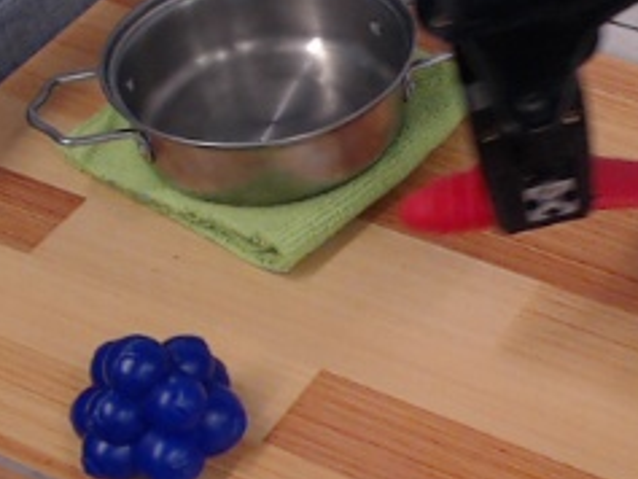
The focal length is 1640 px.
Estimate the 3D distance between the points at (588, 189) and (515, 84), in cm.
5.2
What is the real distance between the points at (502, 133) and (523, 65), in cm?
2.3
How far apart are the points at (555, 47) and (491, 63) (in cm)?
1.5
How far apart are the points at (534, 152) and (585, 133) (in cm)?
2.1
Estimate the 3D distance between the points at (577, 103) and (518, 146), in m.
0.018
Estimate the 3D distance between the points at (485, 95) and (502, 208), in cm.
3.5
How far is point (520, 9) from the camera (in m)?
0.378
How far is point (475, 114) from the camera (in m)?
0.383
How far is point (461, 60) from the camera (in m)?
0.422
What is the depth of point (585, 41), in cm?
37.1
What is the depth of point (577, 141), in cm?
39.2
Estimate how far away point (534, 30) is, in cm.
37.5
